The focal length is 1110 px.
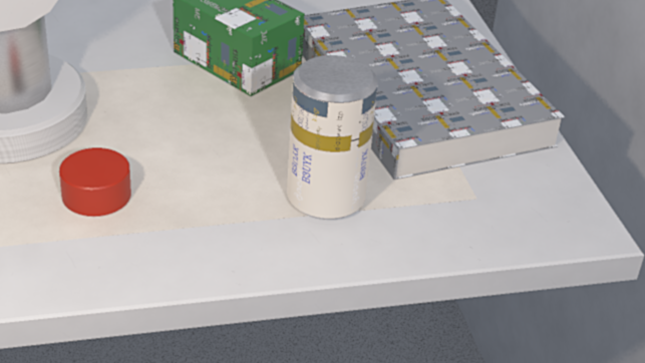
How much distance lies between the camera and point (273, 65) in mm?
1055

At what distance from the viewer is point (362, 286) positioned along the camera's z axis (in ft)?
2.809

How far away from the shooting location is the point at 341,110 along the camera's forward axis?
2.765 feet

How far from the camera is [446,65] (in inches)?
41.51

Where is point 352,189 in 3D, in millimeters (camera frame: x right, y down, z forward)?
(24, 6, 896)

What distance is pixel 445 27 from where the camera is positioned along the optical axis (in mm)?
1113

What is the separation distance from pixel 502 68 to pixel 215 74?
275 mm

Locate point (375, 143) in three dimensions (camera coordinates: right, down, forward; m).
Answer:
(0.047, -0.033, 0.983)

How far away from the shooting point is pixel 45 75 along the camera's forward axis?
958mm

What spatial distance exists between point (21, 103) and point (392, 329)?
905mm

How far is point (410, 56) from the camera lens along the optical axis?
1064 mm

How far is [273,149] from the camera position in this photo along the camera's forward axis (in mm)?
986

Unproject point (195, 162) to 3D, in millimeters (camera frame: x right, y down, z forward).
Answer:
(-111, -16, 963)

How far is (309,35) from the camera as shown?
3.570 feet
